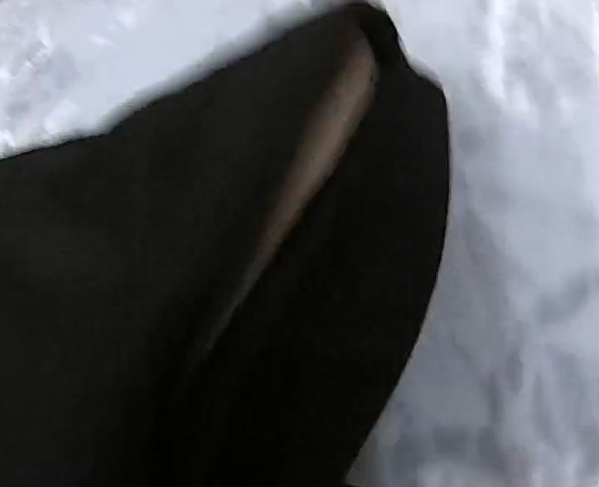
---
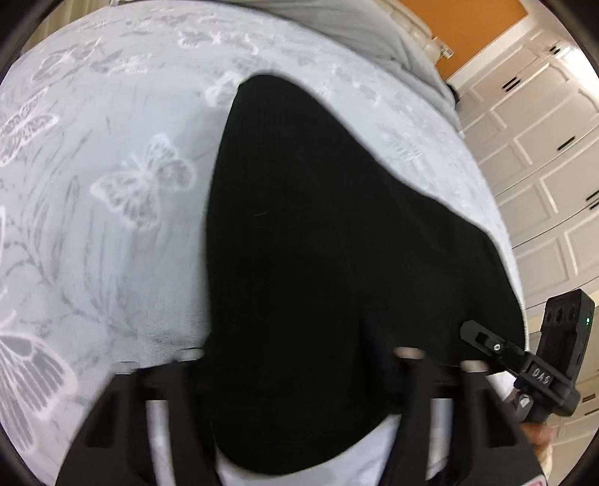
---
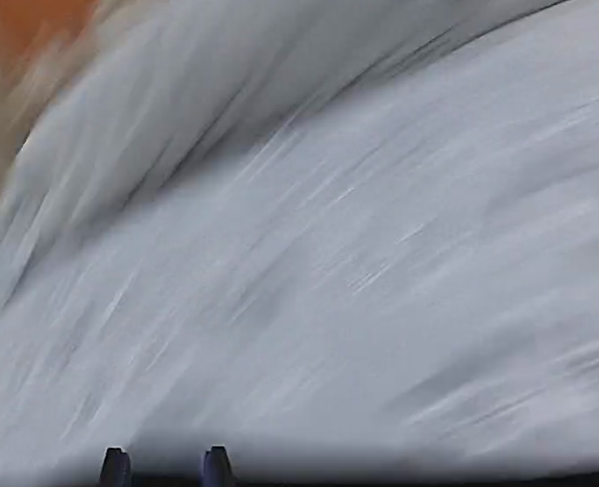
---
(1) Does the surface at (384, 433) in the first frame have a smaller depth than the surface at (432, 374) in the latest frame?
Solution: Yes
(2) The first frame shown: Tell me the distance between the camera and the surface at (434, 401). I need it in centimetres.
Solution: 13
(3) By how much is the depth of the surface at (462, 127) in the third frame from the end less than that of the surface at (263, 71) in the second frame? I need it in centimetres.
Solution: 6
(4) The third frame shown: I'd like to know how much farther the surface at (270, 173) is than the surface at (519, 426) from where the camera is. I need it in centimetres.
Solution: 36
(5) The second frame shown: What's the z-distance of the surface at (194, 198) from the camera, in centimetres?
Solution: 14
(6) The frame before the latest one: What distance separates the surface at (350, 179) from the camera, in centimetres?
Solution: 19
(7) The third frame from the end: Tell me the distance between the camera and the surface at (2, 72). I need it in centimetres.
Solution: 47
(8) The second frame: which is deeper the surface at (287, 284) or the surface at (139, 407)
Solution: surface at (287, 284)
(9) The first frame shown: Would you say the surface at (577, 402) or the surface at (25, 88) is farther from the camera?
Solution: surface at (25, 88)
